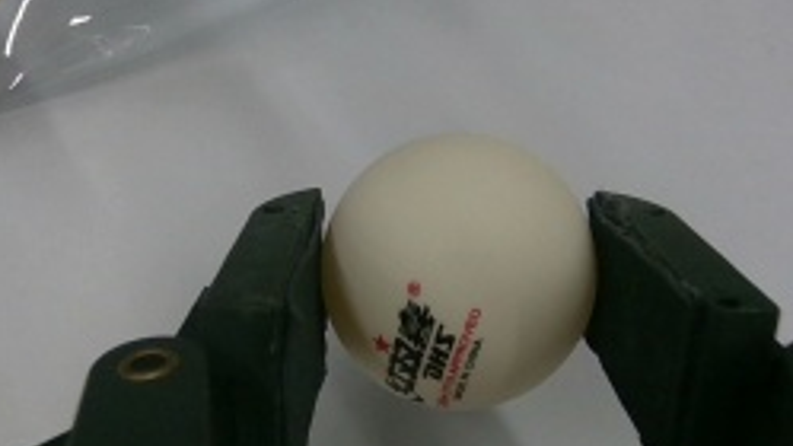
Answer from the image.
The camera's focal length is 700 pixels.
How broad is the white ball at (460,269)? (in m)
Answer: Roughly 0.033 metres.
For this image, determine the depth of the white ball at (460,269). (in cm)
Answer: Roughly 7.2 centimetres.
